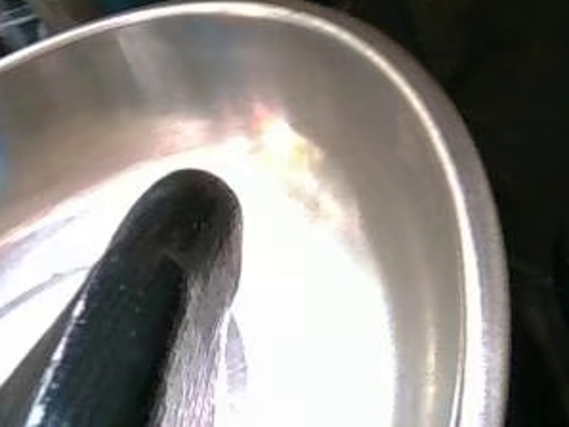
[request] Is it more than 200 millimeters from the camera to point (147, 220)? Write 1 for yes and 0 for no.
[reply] 0
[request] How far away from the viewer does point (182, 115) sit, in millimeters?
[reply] 185 millimeters
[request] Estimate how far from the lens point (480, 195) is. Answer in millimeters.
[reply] 99 millimeters
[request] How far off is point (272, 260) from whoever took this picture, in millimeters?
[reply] 151 millimeters
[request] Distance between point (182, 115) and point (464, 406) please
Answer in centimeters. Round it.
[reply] 12 centimeters
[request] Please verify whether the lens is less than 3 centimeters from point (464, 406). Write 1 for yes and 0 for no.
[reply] 0
